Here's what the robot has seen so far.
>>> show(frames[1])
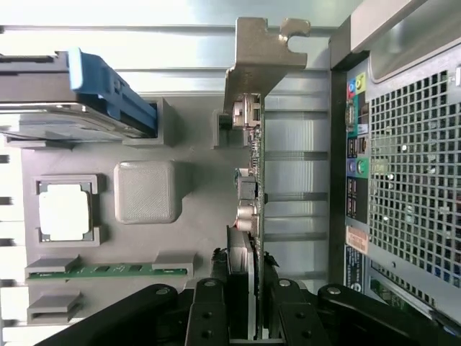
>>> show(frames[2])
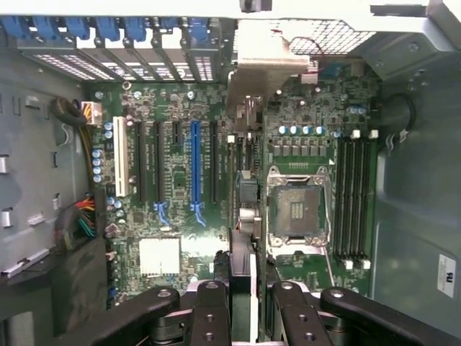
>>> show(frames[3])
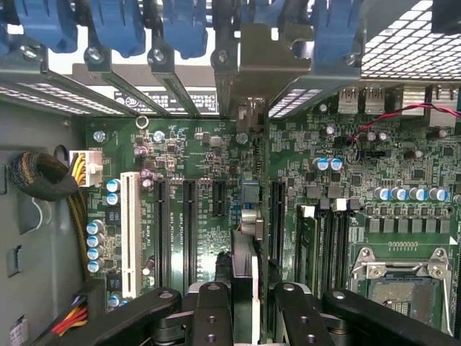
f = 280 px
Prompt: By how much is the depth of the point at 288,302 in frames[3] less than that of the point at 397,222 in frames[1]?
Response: 9.4 centimetres

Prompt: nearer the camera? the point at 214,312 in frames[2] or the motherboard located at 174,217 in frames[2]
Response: The point at 214,312 in frames[2]

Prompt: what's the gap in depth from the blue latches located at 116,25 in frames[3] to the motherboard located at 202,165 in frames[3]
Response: Around 12.5 centimetres

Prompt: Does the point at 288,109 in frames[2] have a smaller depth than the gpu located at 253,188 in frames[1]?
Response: No

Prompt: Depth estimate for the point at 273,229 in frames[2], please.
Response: Around 32.6 centimetres

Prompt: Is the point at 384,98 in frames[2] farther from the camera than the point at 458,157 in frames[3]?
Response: Yes

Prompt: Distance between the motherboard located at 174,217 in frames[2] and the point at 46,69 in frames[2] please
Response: Around 18.7 centimetres

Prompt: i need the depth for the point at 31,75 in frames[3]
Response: Around 9.2 centimetres

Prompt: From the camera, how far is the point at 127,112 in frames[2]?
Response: Around 31.1 centimetres

